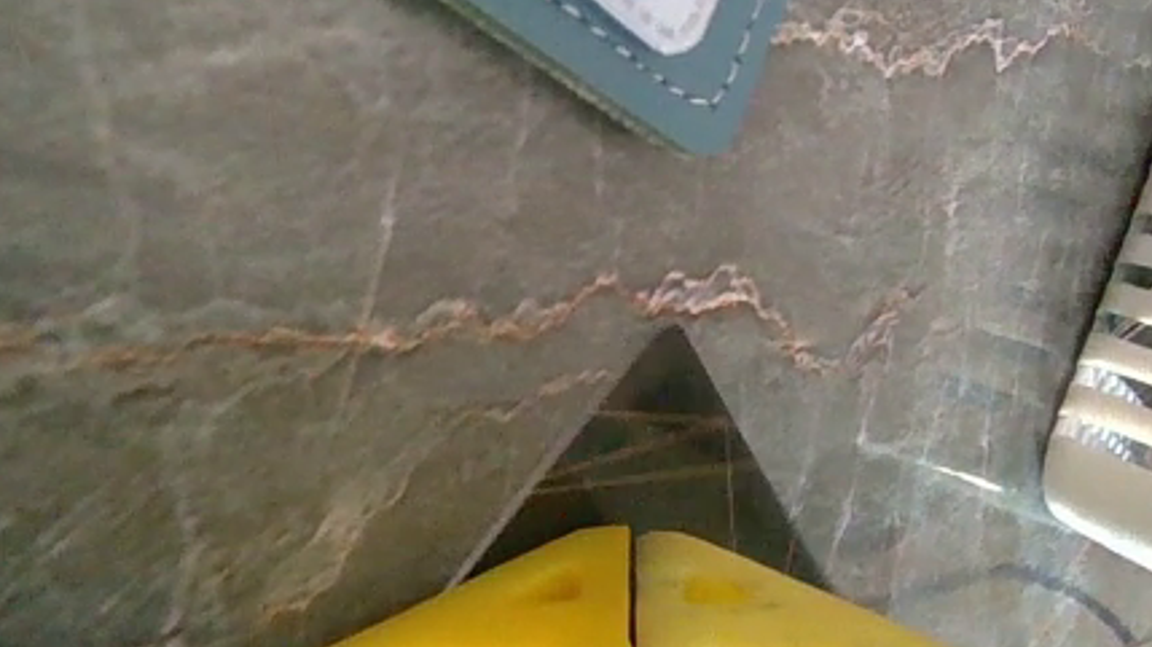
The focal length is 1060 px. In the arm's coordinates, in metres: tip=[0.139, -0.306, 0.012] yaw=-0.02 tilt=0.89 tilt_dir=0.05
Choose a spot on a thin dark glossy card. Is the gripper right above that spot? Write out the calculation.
Thin dark glossy card: pixel (653, 433)
Going straight down, the gripper lands at: (618, 568)
Offset right in the picture ≈ 0.006 m
Offset up in the picture ≈ 0.012 m
Picture right, in the arm's axes = (cos(yaw), sin(yaw)) = (cos(-0.02), sin(-0.02)) = (1.000, -0.020)
Picture up, in the arm's axes = (-sin(yaw), cos(yaw)) = (0.020, 1.000)
Move = offset right * picture right + offset up * picture up = 0.006 * (1.000, -0.020) + 0.012 * (0.020, 1.000) = (0.006, 0.012) m
Target = tip + move = (0.139, -0.306) + (0.006, 0.012) = (0.145, -0.294) m
Length of the move = sqrt(0.006^2 + 0.012^2) = 0.013 m
Lined up (within 0.02 m)? 0.013 < 0.02, so yes
